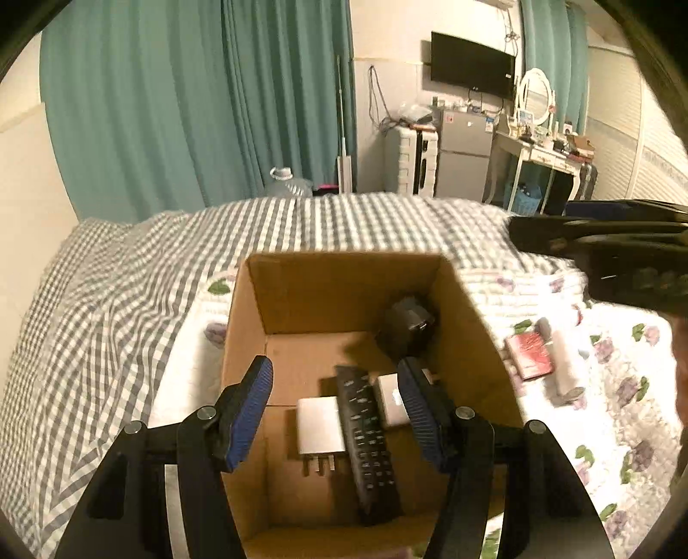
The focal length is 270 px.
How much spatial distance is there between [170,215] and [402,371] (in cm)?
58.9

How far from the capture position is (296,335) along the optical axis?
11.38 inches

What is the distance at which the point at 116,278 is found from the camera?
329 millimetres

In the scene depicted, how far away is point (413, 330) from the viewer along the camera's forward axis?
0.755 ft

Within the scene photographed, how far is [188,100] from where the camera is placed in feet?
3.189

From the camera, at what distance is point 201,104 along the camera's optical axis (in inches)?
43.61

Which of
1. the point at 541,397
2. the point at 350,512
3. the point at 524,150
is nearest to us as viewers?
the point at 350,512

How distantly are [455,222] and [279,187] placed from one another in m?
1.227

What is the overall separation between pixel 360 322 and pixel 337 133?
195.4cm

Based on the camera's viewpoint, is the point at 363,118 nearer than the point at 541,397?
No

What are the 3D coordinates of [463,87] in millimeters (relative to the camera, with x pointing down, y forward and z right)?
(-1547, 1342, 974)

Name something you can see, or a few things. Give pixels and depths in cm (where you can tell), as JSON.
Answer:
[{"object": "small red book", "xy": [529, 357], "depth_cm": 25.4}, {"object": "open box", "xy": [344, 271], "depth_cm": 23.3}, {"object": "bed", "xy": [129, 275], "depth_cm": 33.4}, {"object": "pale cylinder", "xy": [567, 365]}, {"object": "remote", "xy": [365, 443], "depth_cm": 19.0}, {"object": "white charger", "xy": [320, 430], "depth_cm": 19.9}]

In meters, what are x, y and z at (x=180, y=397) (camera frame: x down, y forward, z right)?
(0.090, 0.191, -0.133)

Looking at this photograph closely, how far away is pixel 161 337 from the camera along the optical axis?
0.238 metres

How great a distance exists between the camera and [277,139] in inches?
70.05

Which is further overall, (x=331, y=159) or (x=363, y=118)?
(x=331, y=159)

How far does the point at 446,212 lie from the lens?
0.413 metres

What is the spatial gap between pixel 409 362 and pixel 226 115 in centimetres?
204.5
